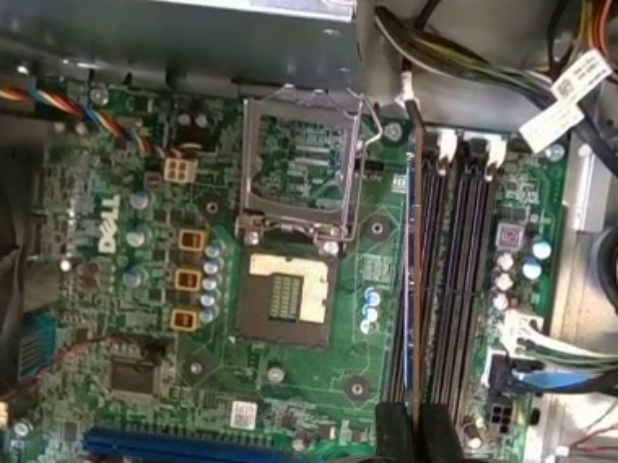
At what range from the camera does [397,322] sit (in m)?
0.292

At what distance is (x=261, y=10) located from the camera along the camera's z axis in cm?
14.3

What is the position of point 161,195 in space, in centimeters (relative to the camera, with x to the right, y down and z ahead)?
(-6.6, -1.6, 29.9)

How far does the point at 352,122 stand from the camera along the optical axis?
0.267 m

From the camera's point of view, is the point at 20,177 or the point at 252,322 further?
the point at 252,322

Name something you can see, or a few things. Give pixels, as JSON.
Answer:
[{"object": "ram", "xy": [413, 255]}]

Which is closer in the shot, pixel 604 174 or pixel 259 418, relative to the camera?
pixel 604 174

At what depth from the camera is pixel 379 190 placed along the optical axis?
0.287 meters

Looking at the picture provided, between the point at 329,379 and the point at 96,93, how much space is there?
16.7cm

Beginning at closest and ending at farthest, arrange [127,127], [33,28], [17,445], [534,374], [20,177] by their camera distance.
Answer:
[33,28] < [20,177] < [534,374] < [127,127] < [17,445]

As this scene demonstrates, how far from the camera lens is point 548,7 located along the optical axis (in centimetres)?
28.0

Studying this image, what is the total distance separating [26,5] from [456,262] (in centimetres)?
19.0

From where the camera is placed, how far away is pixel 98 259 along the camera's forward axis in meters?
0.306

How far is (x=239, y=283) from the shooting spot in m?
0.297

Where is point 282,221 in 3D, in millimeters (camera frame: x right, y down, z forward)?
(-11, -4, 289)

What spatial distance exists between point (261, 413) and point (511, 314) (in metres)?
0.125

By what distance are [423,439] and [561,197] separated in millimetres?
175

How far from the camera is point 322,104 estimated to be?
0.881 feet
